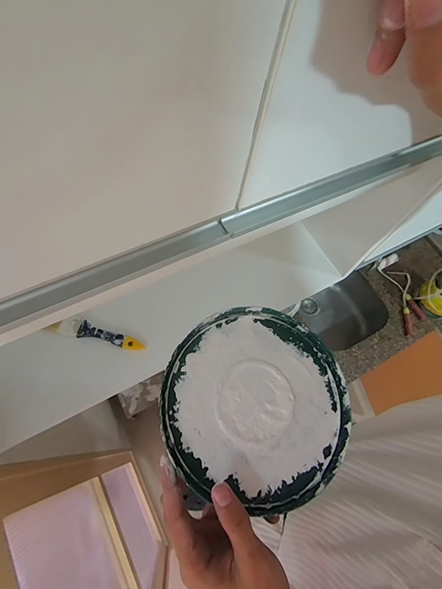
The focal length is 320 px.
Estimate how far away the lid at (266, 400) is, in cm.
28.9
